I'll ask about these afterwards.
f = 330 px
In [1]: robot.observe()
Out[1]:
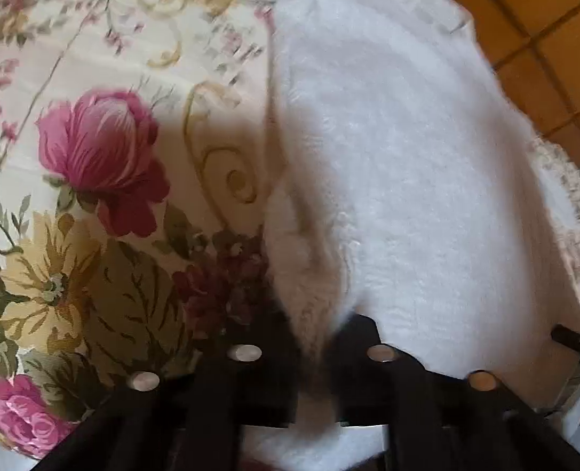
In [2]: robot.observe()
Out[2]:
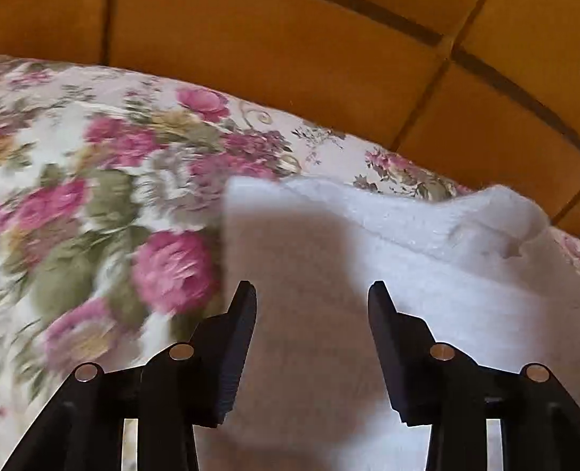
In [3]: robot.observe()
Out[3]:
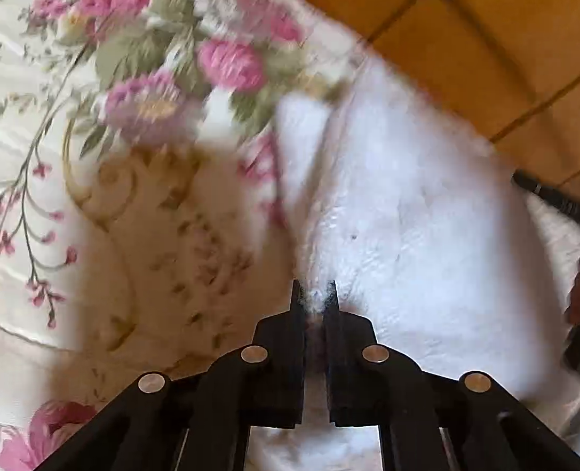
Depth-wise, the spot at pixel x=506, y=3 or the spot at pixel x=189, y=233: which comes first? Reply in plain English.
Comparing the spot at pixel x=506, y=3 and the spot at pixel x=189, y=233, the smaller distance from the camera belongs to the spot at pixel x=189, y=233.
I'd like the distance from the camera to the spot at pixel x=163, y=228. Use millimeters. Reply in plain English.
The camera is separated from the spot at pixel x=163, y=228 by 135 millimetres.
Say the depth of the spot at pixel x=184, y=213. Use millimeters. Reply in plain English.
Measured from the camera, the spot at pixel x=184, y=213 is 144 millimetres away.
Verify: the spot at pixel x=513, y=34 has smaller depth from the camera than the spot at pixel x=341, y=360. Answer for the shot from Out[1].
No
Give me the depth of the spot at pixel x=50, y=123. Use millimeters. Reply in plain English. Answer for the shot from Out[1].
The depth at the spot at pixel x=50, y=123 is 113 millimetres.
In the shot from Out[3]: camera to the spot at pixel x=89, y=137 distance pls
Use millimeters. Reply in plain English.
The z-distance from the camera to the spot at pixel x=89, y=137 is 129 millimetres.
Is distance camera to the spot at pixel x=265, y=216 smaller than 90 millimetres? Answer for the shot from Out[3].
No
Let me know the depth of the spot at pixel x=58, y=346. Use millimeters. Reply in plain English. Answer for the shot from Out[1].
Seen from the camera, the spot at pixel x=58, y=346 lies at a depth of 93 millimetres.
